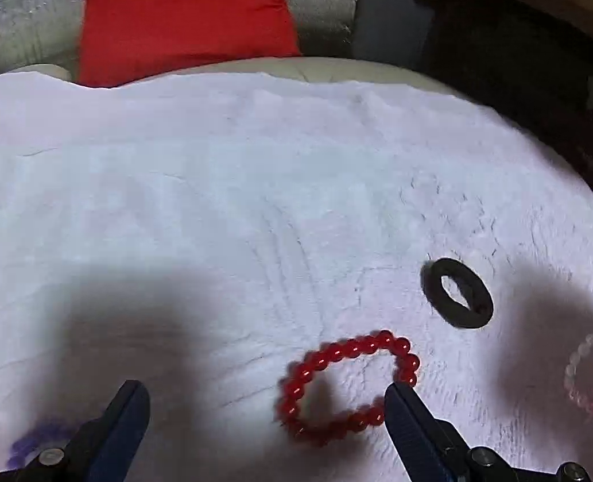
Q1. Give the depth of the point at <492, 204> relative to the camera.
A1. 26.6 centimetres.

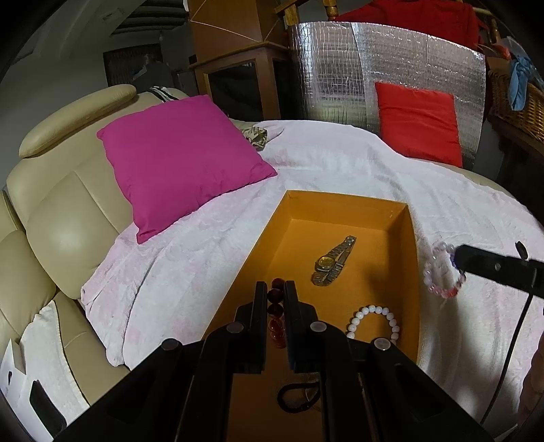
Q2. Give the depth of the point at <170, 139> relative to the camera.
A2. 43.4 centimetres.

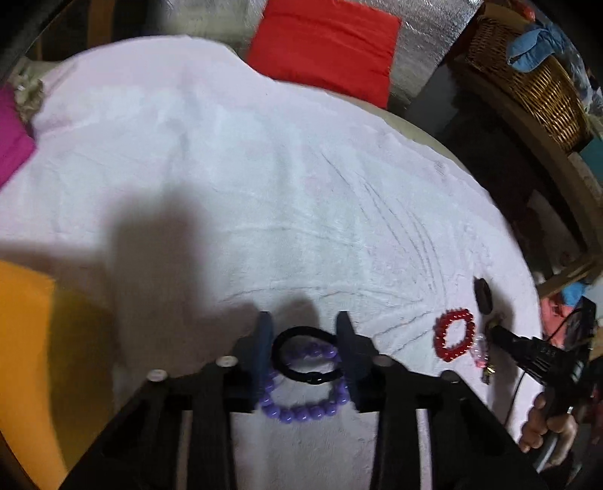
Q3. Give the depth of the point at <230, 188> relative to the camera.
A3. 18.3 centimetres.

